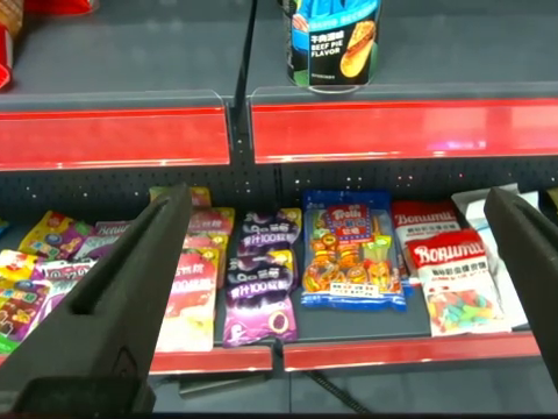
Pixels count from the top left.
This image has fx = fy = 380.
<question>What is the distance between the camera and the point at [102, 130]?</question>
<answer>277 millimeters</answer>
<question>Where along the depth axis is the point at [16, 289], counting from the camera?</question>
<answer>665 millimeters</answer>
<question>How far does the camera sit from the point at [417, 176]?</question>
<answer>695 millimeters</answer>
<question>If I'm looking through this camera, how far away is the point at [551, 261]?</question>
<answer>90 millimeters</answer>
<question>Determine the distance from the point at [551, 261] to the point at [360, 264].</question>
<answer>524 millimeters</answer>
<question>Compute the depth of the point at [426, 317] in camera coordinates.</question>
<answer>566 millimeters</answer>
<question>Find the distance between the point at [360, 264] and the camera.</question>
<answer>604 millimeters</answer>
